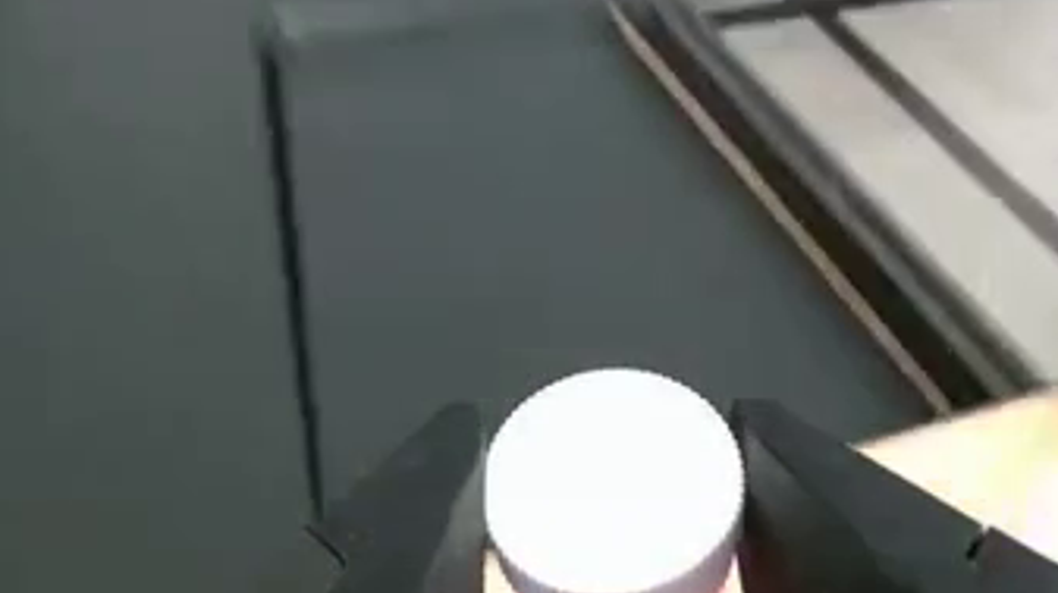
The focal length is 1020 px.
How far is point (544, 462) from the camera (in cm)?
10.1
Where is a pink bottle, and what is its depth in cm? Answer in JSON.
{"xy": [613, 465], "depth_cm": 10.0}
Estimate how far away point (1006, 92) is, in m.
2.022
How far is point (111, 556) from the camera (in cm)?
26.6
